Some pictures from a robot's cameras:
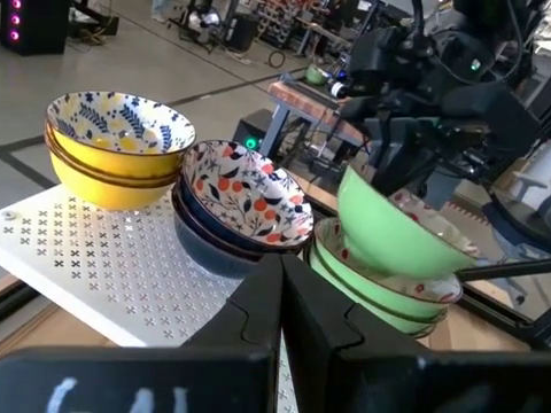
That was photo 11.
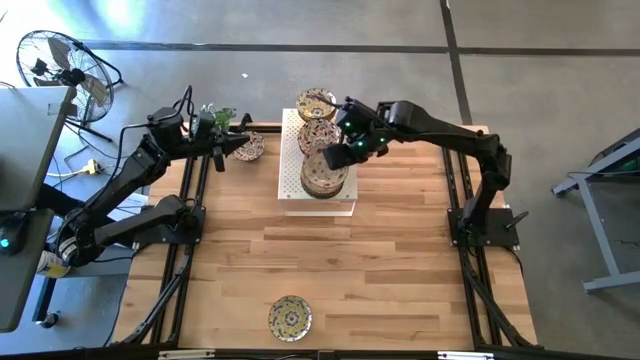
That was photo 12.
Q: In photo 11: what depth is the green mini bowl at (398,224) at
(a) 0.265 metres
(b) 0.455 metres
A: (a)
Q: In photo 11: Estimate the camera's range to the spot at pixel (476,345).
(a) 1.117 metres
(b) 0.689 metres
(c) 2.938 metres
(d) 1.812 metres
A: (b)
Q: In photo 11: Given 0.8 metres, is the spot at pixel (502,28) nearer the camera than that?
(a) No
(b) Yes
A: (b)
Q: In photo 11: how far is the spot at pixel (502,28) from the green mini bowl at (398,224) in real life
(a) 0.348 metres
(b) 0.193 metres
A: (b)
